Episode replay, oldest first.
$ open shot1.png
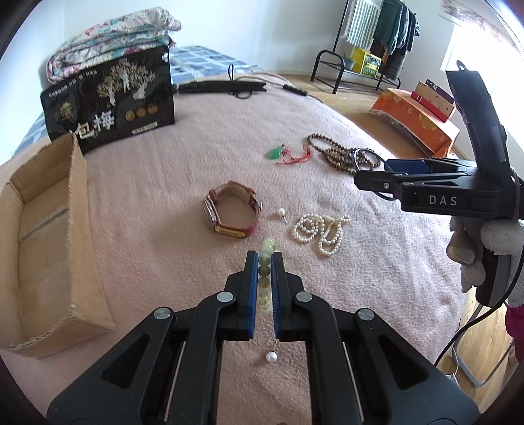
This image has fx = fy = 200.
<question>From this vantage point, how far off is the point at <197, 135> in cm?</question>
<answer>29.3 cm</answer>
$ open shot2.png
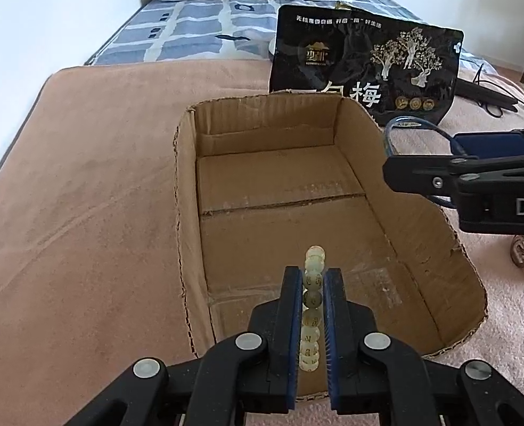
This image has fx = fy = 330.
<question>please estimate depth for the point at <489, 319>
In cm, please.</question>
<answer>21.3 cm</answer>
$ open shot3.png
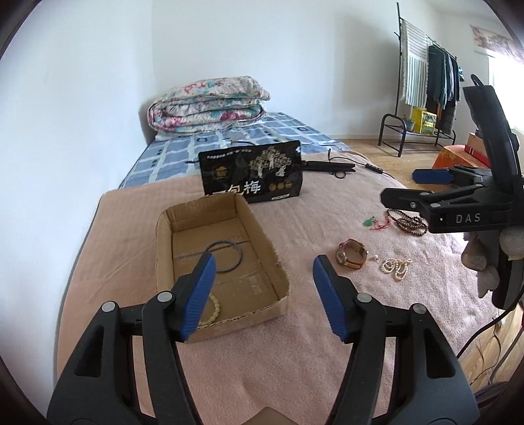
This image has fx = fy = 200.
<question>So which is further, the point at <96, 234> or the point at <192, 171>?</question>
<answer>the point at <192, 171></answer>
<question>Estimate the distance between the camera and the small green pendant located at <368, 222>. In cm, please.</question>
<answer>41.6 cm</answer>
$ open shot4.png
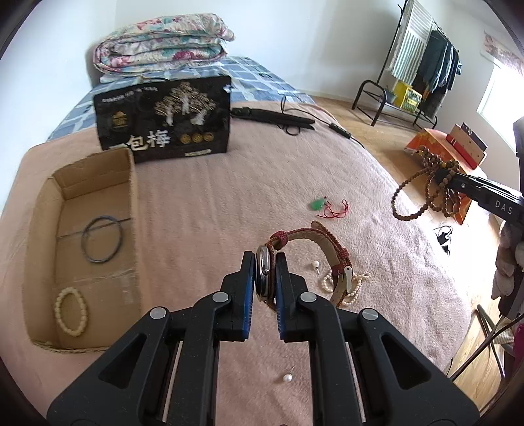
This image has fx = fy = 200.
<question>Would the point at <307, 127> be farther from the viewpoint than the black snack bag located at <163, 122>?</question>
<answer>yes</answer>
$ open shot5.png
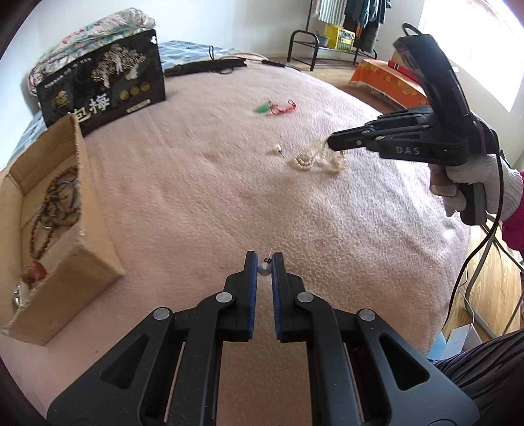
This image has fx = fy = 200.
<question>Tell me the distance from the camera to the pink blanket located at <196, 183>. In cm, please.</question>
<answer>19.2 cm</answer>
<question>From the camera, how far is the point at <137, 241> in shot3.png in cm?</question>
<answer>38.3 cm</answer>
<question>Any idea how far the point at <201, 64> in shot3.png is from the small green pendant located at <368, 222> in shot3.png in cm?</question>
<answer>158.8 cm</answer>
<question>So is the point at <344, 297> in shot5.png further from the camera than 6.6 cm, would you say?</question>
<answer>yes</answer>
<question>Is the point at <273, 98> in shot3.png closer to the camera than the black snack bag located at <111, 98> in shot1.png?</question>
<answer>no</answer>
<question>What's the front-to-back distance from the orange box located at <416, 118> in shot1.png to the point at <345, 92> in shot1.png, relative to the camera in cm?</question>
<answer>61.1 cm</answer>
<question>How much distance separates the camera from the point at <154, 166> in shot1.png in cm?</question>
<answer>23.9 cm</answer>
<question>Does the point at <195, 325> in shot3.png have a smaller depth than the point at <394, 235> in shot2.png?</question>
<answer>yes</answer>
